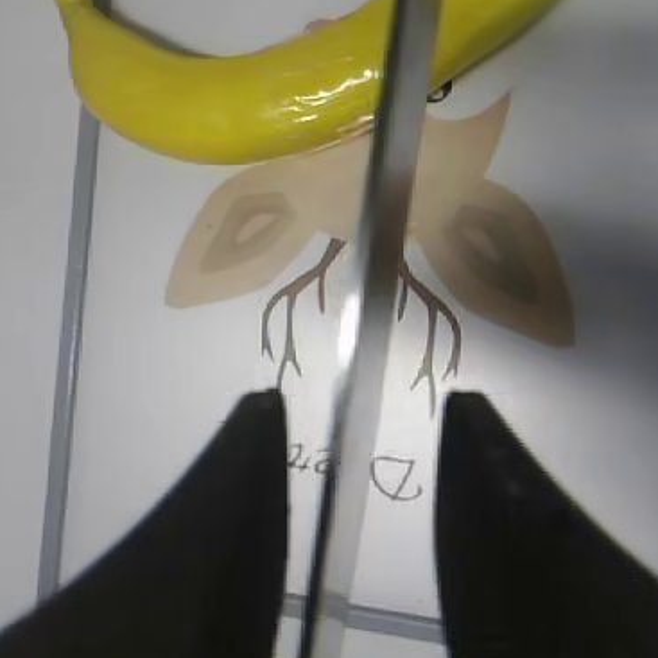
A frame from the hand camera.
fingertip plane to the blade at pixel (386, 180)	183 millimetres
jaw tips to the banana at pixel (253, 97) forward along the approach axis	169 millimetres
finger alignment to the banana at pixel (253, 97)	left: 32 millimetres and up: 14 millimetres
